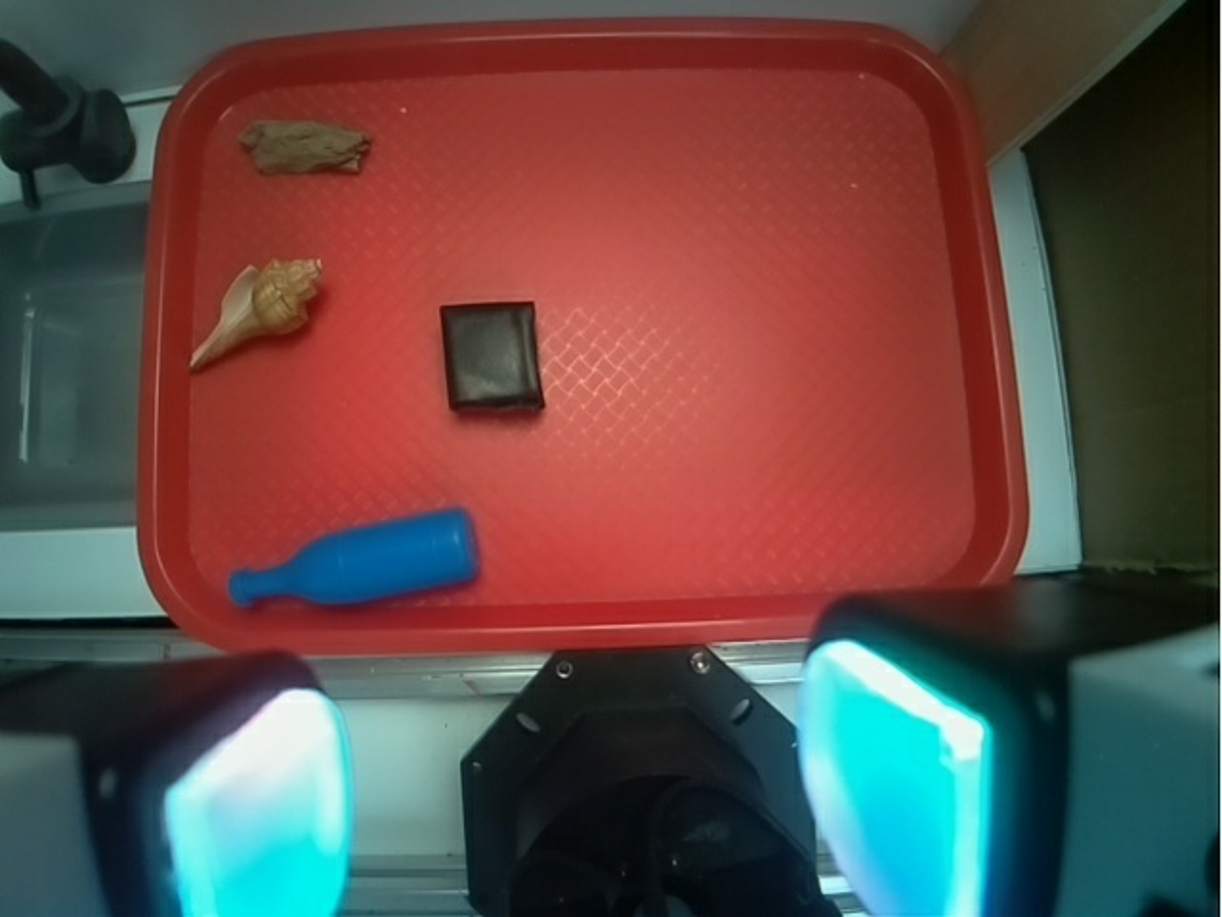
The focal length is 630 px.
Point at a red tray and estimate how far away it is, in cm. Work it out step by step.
Pixel: (764, 228)
Endpoints: (144, 347), (1006, 323)
Size in the image = √((1006 - 144)² + (347 - 323)²) = 862 px
Real size ≈ 41.5 cm
Distance from the camera = focal length × real size / size in the image = 630 × 41.5 / 862 = 30.3 cm
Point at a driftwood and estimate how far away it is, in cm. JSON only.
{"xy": [304, 146], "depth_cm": 29.9}
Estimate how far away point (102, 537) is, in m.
0.293
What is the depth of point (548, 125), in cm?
31.2
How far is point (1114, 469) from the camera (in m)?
0.282
